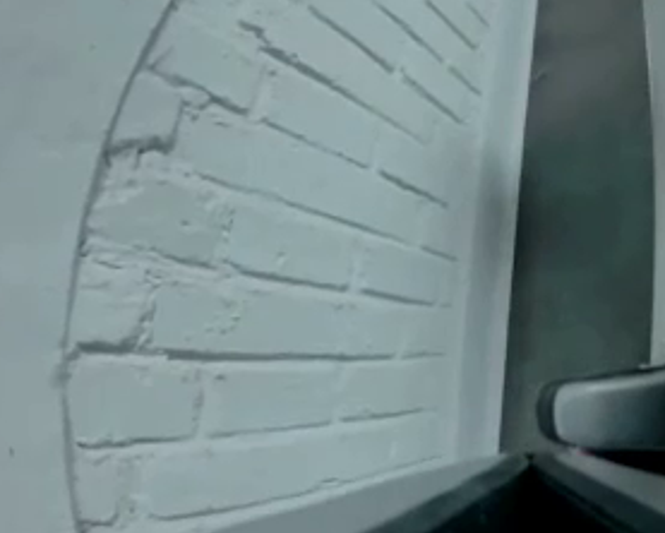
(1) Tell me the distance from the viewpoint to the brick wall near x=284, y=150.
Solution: Roughly 317mm
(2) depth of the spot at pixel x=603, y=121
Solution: Roughly 376mm
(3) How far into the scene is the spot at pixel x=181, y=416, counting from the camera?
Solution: Roughly 272mm
